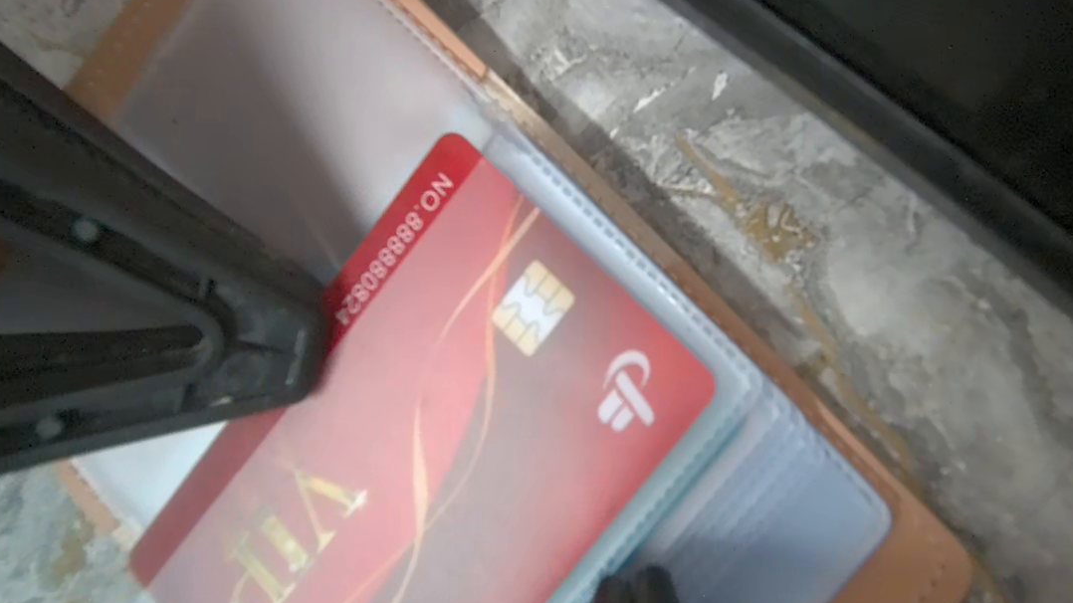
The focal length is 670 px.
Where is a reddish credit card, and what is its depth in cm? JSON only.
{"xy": [377, 524], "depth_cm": 10.4}
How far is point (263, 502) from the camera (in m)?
0.108
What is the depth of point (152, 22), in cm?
12.7
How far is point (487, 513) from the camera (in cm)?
10.0
